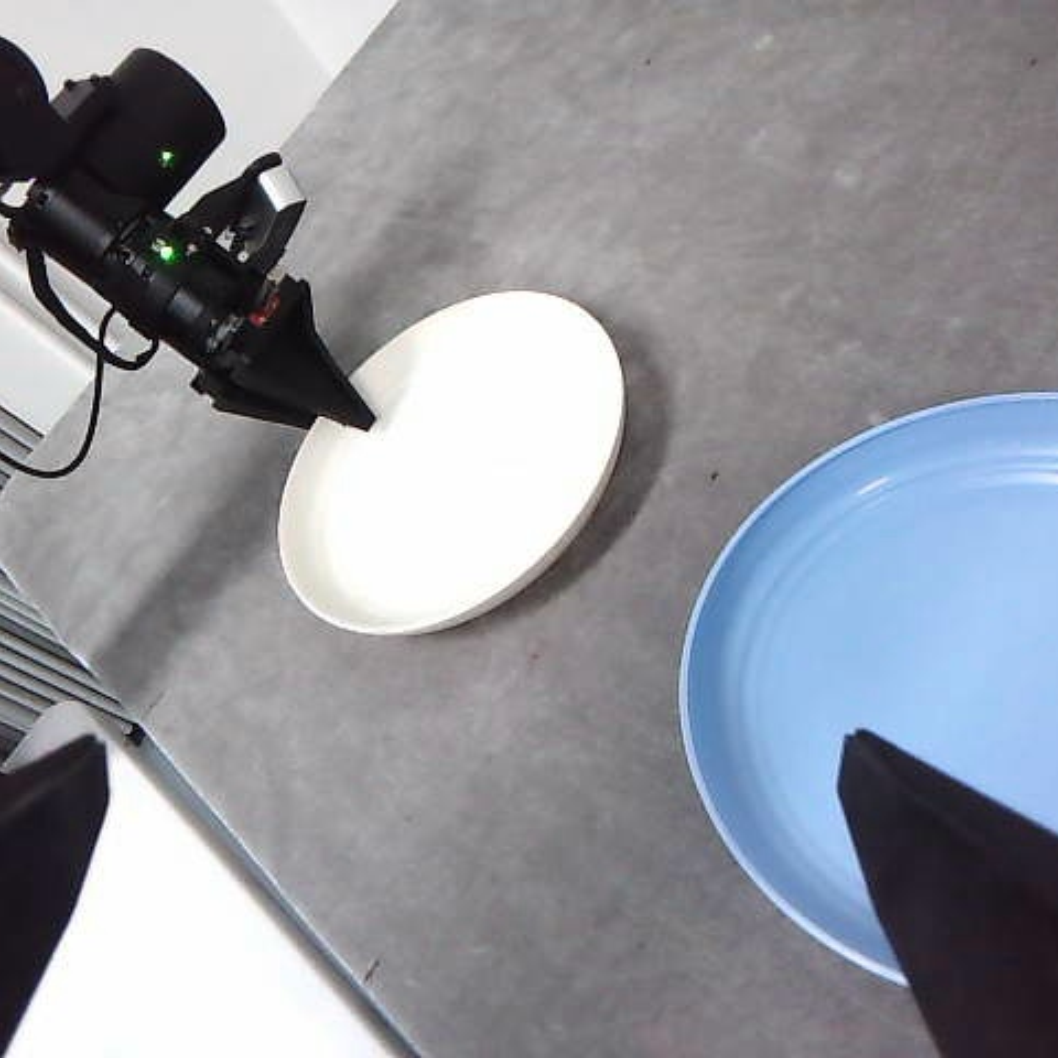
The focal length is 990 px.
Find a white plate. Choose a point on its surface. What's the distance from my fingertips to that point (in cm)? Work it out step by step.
Where the fingertips would meet: at (481, 764), depth ≈ 12.3 cm
White plate: at (419, 519), depth ≈ 49.7 cm
Ahead = object depth - fingertip depth = 49.7 - 12.3 = 37.4 cm
Right of the fingertips ≈ -2.8 cm
Down from the fingertips ≈ -3.3 cm
Distance = √(ahead² + right² + down²) = √(37.4² + (-2.8)² + (-3.3)²) = 37.6 cm
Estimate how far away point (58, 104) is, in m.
0.459
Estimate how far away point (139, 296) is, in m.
0.465
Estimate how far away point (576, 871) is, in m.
0.368
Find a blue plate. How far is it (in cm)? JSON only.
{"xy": [944, 589], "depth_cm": 33.9}
